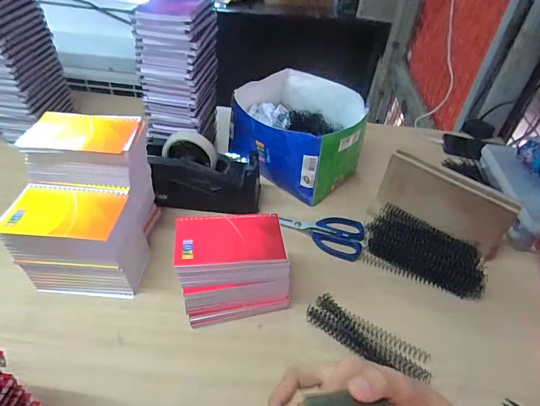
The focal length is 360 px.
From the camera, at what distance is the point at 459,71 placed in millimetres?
1093

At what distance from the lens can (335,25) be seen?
2194 mm

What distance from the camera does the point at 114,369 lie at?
1.366 ft

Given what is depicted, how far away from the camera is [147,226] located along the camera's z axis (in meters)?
0.579

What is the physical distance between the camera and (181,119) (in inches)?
24.69

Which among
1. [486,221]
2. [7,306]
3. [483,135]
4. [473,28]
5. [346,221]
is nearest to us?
[7,306]

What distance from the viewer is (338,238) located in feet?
1.924

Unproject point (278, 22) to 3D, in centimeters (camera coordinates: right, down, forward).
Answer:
(5.4, -111.3, 223.0)

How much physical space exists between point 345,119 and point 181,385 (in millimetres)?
554

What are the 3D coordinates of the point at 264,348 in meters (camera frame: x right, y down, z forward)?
(-0.008, 0.185, 0.461)

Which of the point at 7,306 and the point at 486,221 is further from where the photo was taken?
the point at 486,221

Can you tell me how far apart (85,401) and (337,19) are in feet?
7.530

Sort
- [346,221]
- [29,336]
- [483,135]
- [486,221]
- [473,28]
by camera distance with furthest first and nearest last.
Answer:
[473,28], [483,135], [346,221], [486,221], [29,336]

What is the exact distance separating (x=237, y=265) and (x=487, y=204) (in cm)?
36.8

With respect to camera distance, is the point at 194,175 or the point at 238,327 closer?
the point at 238,327

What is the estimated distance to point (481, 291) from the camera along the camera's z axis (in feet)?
1.714

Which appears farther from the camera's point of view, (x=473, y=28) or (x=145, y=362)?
(x=473, y=28)

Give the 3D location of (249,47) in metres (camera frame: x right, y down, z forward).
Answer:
(-0.132, -0.992, 2.314)

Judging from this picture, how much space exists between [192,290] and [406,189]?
1.258 ft

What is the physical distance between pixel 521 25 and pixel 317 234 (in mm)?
671

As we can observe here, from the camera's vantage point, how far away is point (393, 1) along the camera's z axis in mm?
1999

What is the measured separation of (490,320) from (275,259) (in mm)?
327

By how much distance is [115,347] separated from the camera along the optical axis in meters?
0.437
